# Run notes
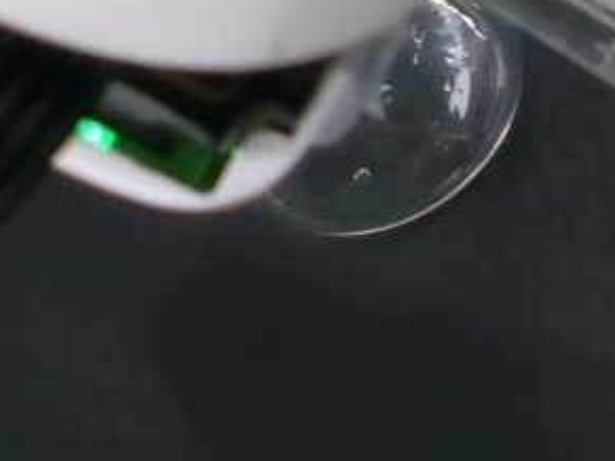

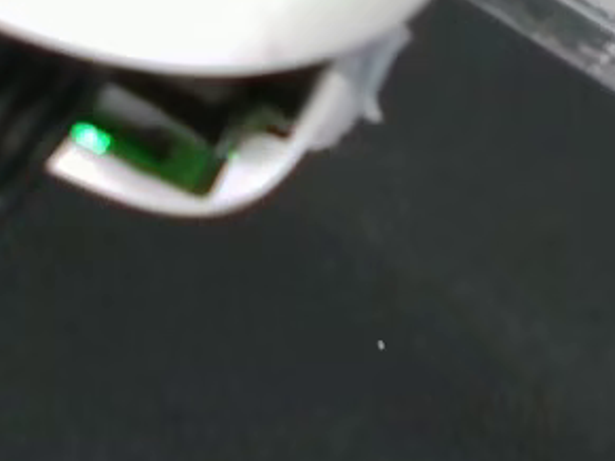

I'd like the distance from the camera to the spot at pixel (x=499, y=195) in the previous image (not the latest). Around 22.5 cm
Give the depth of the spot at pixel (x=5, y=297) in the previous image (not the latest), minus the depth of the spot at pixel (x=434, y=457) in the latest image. 3.8 cm
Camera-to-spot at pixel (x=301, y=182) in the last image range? Around 23.5 cm
